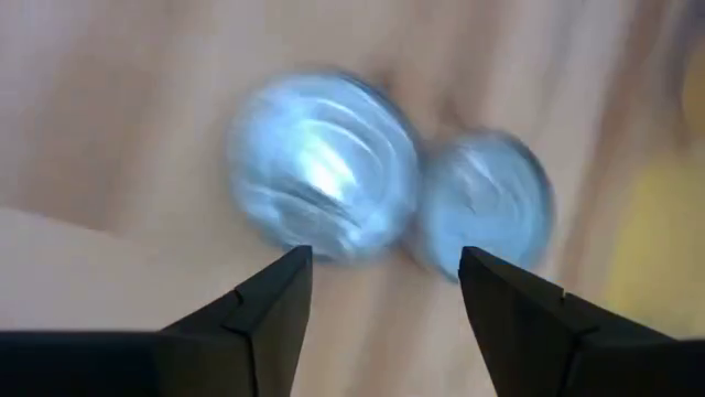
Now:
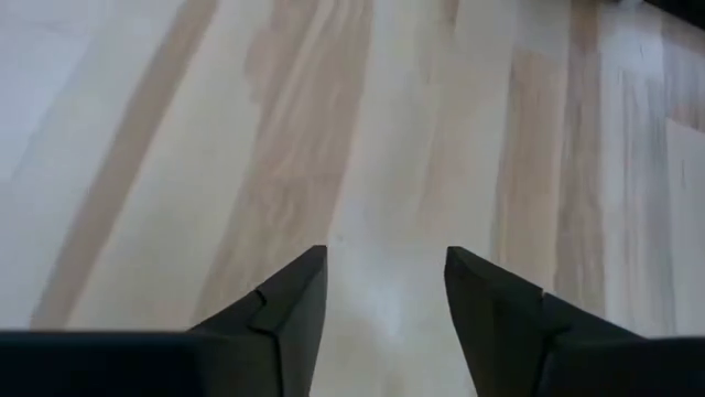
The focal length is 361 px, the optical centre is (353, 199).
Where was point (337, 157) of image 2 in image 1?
out of view
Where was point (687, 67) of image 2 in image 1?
out of view
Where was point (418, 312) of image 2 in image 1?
[281, 40]
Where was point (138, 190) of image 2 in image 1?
out of view
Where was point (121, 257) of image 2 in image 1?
out of view
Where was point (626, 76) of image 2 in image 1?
out of view
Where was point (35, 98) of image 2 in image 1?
out of view
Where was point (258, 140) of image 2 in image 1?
out of view
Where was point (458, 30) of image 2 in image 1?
out of view
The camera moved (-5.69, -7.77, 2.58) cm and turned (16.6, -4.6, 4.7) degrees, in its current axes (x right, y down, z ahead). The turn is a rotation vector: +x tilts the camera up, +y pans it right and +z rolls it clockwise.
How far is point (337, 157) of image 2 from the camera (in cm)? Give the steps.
Same point in image 1: out of view, so can't triangulate
Estimated depth ≈ 18.6 cm
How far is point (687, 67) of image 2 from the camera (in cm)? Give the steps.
Same point in image 1: out of view, so can't triangulate
Estimated depth ≈ 28.5 cm
